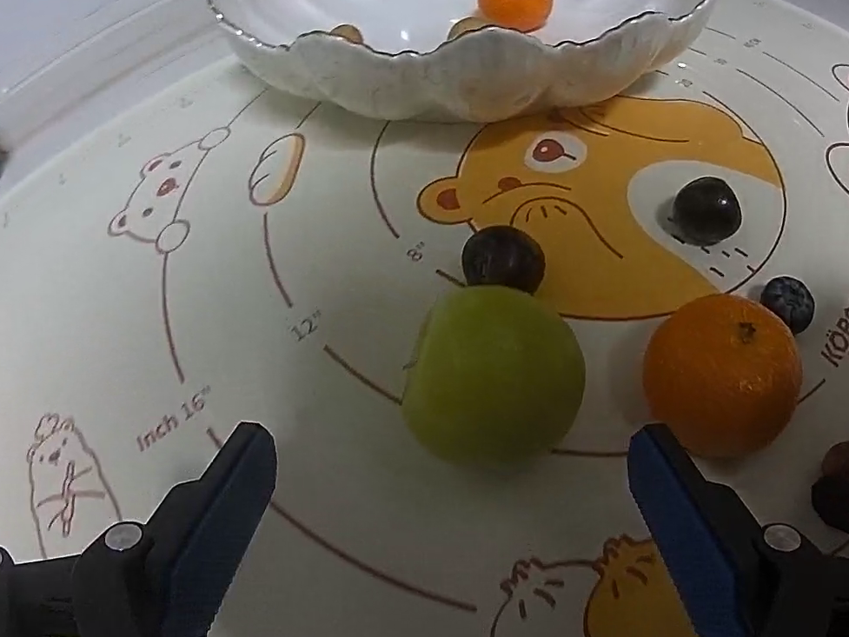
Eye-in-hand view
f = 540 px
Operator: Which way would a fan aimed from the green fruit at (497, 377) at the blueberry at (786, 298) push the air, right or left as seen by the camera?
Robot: right
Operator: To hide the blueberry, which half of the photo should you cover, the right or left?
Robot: right
